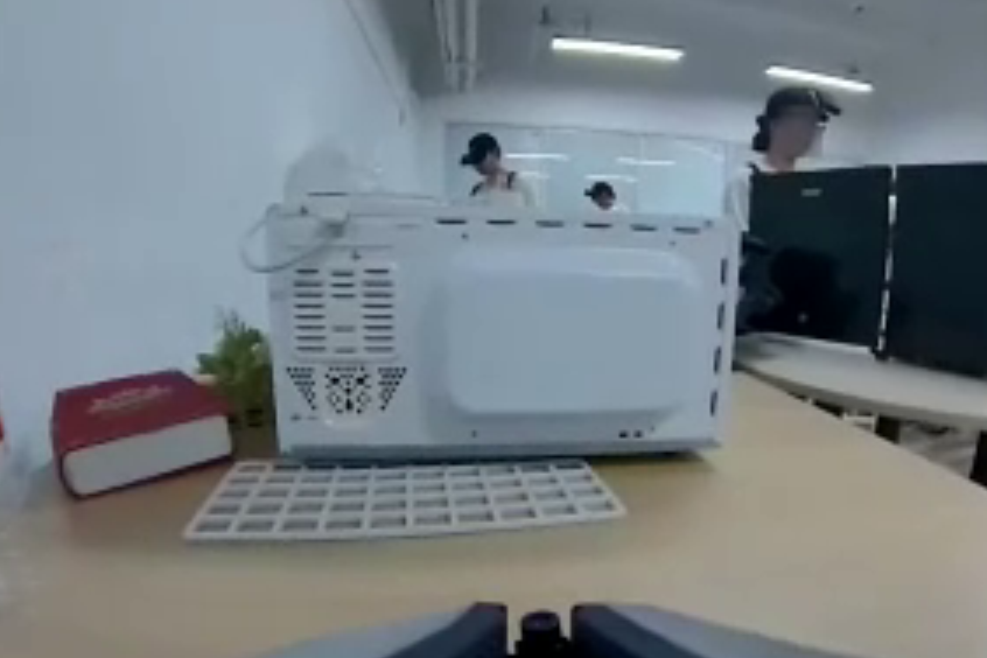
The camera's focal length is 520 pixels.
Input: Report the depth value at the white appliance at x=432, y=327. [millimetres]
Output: Around 480 mm.
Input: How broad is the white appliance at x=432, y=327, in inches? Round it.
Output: Maybe 9 in.
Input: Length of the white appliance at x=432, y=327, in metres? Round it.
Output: around 0.45 m
